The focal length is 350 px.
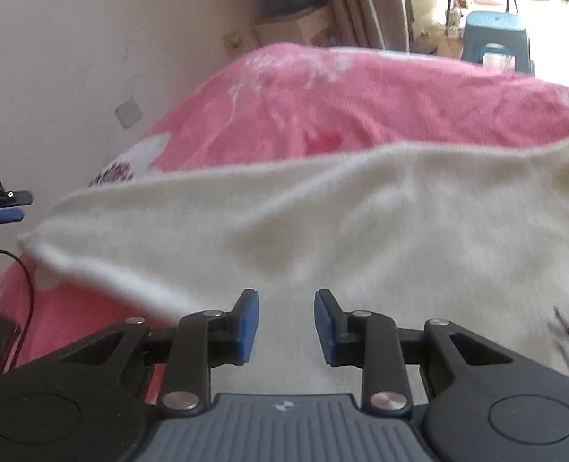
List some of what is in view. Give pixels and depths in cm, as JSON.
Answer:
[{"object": "cream sweater", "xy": [373, 227], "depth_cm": 22.6}, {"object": "pink bedspread", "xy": [349, 104], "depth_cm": 34.7}]

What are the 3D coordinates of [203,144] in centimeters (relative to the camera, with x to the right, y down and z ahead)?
(-9.4, -10.0, 39.2)

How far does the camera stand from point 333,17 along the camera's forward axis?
4.005 ft

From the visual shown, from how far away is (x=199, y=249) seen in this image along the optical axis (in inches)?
10.51

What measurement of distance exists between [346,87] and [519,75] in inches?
8.19

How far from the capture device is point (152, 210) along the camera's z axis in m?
0.320

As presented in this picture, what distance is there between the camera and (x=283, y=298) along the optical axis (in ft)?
0.704

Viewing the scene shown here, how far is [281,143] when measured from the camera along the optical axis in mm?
339

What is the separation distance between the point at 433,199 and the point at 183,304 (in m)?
0.187

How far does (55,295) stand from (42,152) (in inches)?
34.51

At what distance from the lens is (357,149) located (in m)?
0.301

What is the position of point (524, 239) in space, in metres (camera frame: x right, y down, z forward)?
(0.148, 0.007, 0.181)

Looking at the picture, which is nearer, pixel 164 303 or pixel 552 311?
pixel 552 311

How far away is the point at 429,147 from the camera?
25.3 centimetres

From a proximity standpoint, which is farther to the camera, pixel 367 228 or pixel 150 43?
pixel 150 43

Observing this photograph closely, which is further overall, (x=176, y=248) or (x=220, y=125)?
(x=220, y=125)

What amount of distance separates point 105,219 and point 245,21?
1240 mm

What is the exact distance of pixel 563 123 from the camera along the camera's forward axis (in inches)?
9.48
